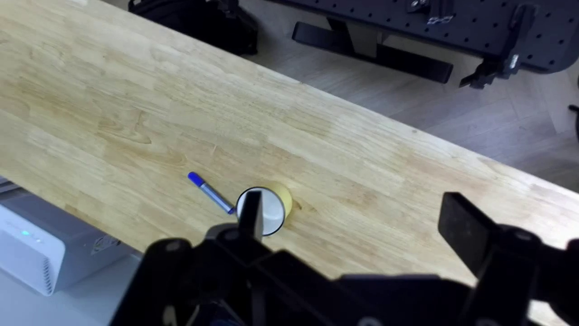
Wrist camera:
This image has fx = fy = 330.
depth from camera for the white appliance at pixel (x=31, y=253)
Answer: Roughly 114.7 centimeters.
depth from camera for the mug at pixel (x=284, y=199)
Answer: Roughly 63.3 centimeters.
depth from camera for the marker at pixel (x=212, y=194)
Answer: Roughly 71.5 centimeters.
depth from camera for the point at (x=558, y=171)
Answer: Roughly 118.6 centimeters.
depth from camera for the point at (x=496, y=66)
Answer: Roughly 52.0 centimeters.
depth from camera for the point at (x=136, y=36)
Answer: Roughly 72.7 centimeters.
